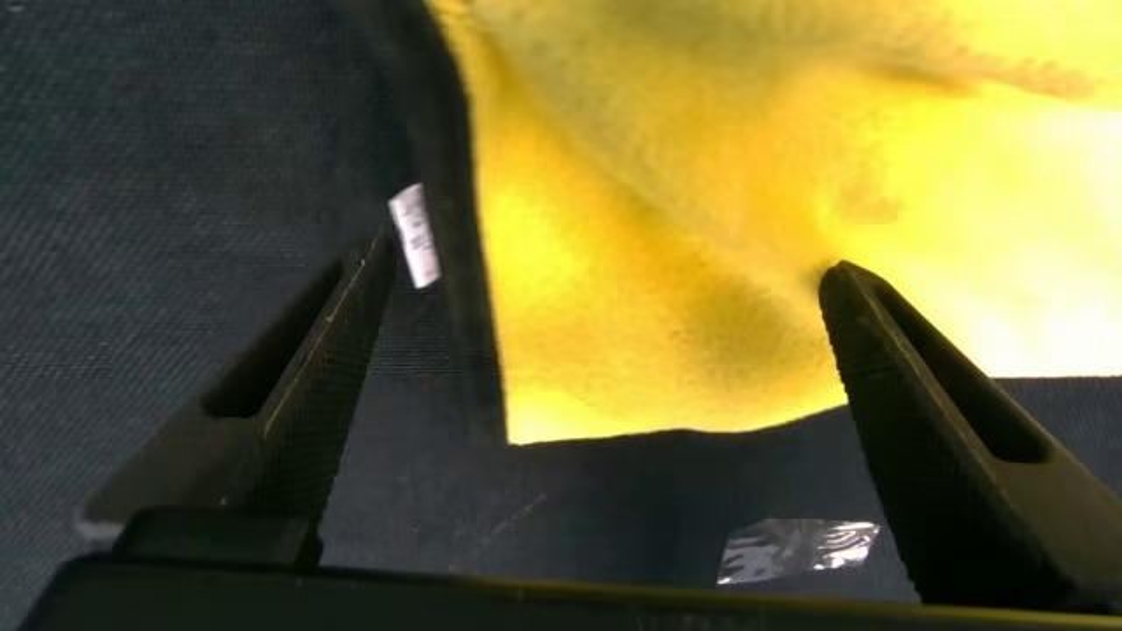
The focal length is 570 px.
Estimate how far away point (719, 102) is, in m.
0.116
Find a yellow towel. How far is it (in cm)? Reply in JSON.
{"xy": [730, 142], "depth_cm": 11.9}
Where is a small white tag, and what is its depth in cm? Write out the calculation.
Location: (407, 204)
Endpoints: (403, 189), (427, 284)
Size in pixels = √((427 - 403)² + (284 - 189)²) = 98 px
True size ≈ 2.4 cm
Distance from the camera = focal length · true size / size in pixels = 570 · 2.4 / 98 = 14.0 cm
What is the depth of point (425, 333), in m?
0.146
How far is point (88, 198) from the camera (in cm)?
12.0
